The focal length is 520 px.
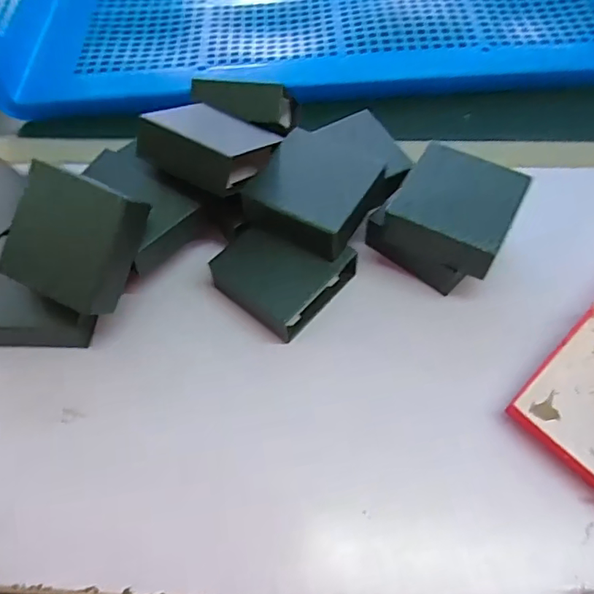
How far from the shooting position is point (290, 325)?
44.3 centimetres

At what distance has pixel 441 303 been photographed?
444 millimetres

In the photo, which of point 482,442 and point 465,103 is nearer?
point 482,442

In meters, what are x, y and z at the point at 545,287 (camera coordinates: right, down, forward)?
(0.209, -0.008, 0.439)

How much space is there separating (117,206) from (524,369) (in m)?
0.330

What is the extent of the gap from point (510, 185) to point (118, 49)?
0.499m

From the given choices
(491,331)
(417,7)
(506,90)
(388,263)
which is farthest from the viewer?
(417,7)

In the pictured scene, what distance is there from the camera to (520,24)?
0.628 metres

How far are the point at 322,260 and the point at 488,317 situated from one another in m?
0.144

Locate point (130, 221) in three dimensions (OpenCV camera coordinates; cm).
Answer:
(-12.4, -5.7, 39.0)

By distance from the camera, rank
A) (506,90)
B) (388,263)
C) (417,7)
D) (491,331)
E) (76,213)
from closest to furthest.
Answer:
(76,213) → (491,331) → (388,263) → (506,90) → (417,7)

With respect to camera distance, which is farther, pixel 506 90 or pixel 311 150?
pixel 506 90

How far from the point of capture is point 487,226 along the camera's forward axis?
0.404 m

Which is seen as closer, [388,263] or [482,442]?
[482,442]

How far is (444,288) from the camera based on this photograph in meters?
0.450

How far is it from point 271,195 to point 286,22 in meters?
0.352

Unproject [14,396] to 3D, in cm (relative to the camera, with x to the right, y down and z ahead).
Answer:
(-23.0, 8.1, 42.4)

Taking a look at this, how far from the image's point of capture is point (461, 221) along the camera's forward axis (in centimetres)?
40.4

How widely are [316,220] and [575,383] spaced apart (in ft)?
0.769

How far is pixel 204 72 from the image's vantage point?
23.91 inches

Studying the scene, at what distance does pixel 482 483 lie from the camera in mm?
382

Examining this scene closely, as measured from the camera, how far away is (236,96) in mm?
485

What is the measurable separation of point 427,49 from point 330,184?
0.955 feet
